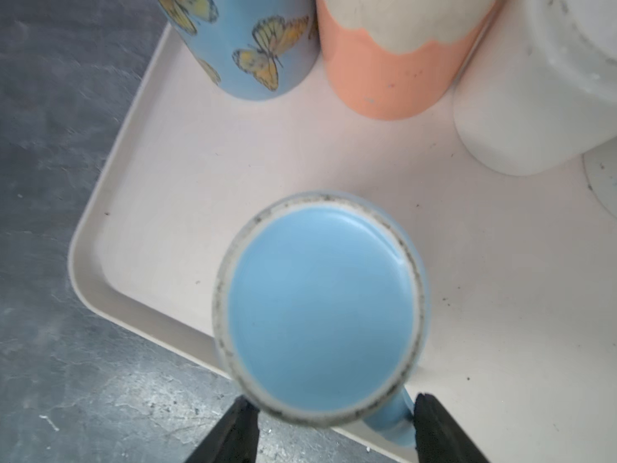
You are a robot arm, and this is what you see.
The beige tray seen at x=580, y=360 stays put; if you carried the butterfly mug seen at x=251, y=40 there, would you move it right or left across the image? right
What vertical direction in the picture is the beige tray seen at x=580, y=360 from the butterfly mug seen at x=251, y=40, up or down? down
